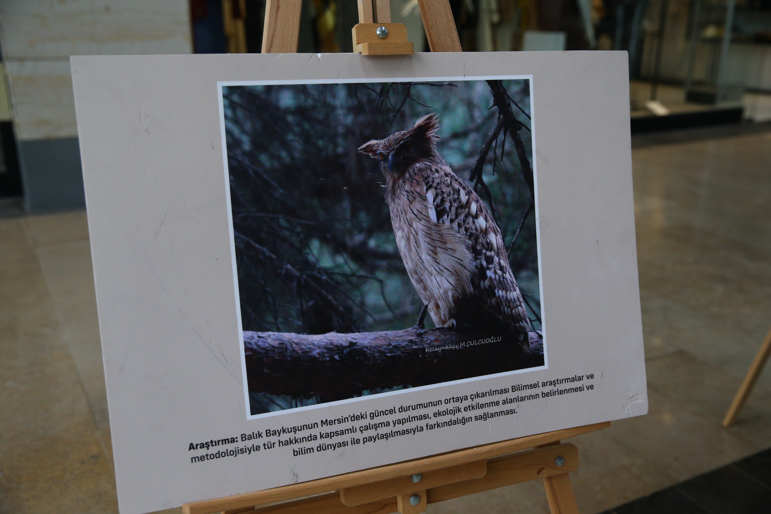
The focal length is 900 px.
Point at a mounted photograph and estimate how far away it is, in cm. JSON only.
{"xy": [382, 236], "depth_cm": 111.6}
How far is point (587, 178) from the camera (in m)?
1.20
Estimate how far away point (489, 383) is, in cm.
114.6
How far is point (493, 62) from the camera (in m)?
1.16
